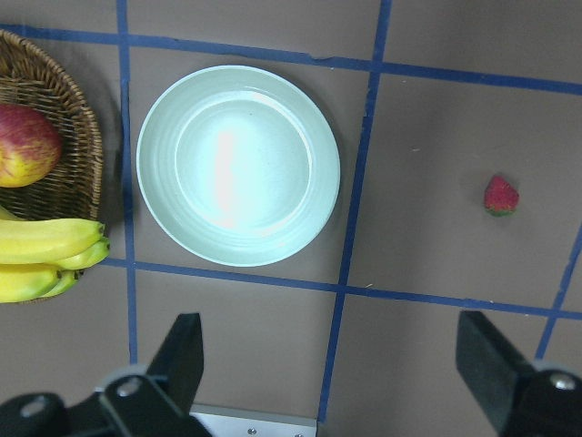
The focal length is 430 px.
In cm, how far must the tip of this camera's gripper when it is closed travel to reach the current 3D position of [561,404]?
8.2

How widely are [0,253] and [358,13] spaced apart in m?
0.376

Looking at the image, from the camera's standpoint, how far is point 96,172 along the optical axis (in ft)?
1.327

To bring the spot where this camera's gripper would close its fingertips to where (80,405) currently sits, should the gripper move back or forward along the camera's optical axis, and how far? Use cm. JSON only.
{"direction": "back", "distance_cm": 5.8}

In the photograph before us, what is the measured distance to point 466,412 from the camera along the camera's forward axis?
52.9cm

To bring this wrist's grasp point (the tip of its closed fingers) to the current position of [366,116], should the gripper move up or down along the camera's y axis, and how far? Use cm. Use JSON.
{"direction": "up", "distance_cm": 13.6}

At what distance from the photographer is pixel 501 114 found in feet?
1.328

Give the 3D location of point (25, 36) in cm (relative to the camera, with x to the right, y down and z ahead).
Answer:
(-25.9, -17.1, 40.1)

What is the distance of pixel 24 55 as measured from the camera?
1.257ft

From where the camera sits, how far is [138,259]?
1.562ft

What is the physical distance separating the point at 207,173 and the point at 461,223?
0.267 m

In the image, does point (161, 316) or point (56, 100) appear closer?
point (56, 100)

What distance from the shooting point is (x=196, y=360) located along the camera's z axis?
137 mm

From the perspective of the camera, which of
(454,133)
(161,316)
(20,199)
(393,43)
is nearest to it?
(393,43)

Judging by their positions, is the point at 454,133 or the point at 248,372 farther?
the point at 248,372

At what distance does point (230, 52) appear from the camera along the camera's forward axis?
397mm

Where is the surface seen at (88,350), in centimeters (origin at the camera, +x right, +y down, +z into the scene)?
(-25.8, 16.3, 52.2)

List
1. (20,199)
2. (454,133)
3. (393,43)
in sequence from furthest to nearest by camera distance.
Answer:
1. (20,199)
2. (454,133)
3. (393,43)

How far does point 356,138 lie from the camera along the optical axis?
16.50 inches

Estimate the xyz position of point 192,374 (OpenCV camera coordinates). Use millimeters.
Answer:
(-32, 48, 130)

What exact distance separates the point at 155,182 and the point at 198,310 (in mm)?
162

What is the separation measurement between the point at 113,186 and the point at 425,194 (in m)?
0.325

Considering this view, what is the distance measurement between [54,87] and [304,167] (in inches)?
9.86

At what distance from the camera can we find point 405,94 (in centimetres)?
40.3

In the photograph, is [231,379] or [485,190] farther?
[231,379]

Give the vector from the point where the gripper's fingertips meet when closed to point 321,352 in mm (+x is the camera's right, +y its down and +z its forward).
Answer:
(16, 123, 349)

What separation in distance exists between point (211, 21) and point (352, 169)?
0.630 feet
